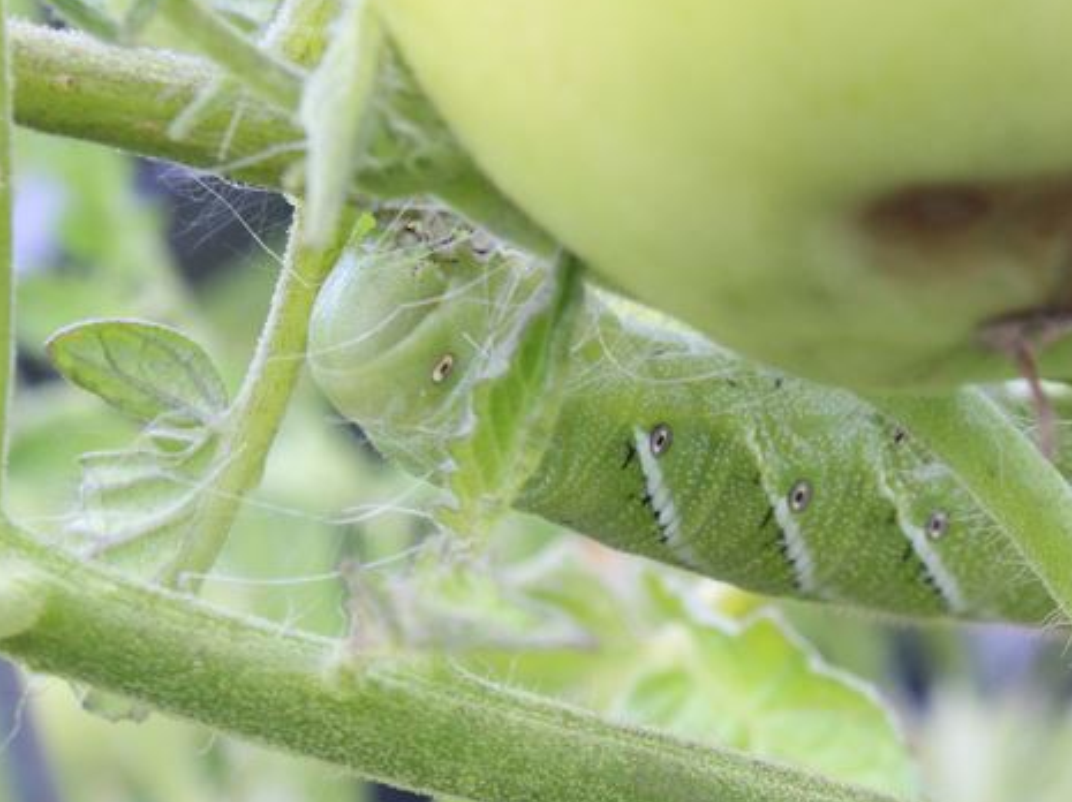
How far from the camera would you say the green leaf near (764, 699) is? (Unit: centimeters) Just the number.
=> 22.2
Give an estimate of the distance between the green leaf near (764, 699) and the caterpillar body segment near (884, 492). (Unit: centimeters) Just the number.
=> 2.4
